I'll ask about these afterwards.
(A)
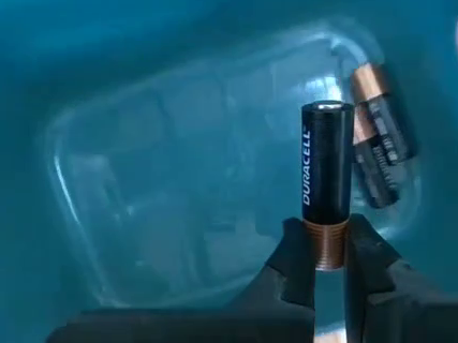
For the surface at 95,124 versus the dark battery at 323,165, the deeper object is the surface at 95,124.
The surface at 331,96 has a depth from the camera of 16.7 centimetres.
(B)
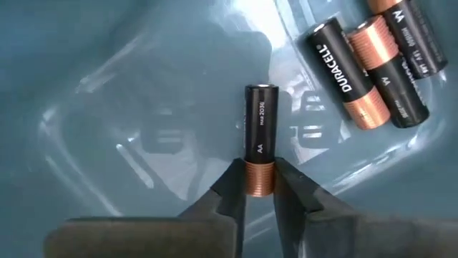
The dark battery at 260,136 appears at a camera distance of 9.5 centimetres.
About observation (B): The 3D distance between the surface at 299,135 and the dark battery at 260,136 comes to 2.7 centimetres.
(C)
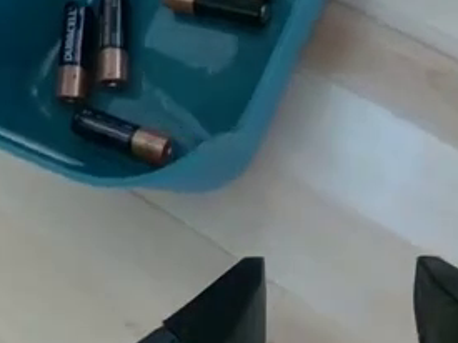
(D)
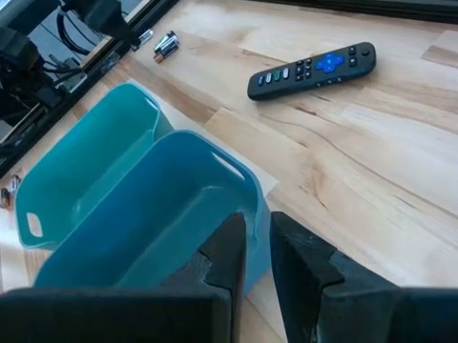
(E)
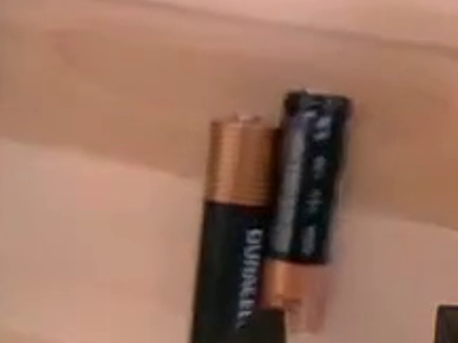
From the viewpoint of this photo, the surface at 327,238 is 13.6 centimetres away.
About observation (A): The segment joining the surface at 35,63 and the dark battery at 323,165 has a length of 12.8 centimetres.
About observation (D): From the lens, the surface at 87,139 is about 41.8 centimetres away.
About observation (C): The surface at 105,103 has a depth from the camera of 26.2 centimetres.
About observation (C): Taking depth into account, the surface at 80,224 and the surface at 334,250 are 11.7 centimetres apart.
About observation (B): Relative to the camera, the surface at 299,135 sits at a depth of 11.3 centimetres.
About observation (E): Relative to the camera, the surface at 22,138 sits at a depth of 15.7 centimetres.
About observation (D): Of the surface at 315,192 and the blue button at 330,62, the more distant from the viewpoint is the blue button at 330,62.
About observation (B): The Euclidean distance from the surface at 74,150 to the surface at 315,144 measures 12.0 centimetres.
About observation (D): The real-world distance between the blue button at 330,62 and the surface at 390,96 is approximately 7.1 centimetres.
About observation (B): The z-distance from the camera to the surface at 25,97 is 9.5 centimetres.
